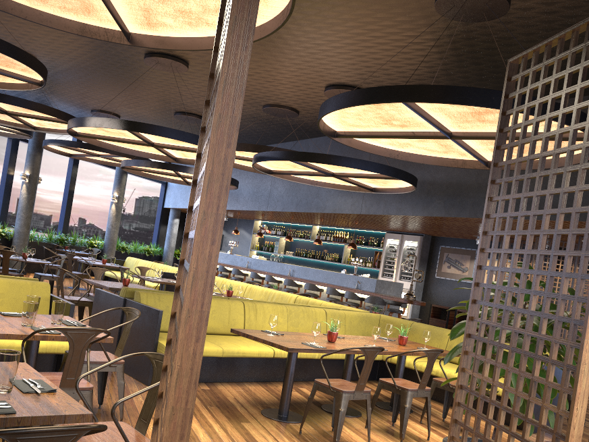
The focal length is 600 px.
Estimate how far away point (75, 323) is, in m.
4.70
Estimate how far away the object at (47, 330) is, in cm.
424.8
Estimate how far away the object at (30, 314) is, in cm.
429.0
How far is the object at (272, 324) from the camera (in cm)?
595.8
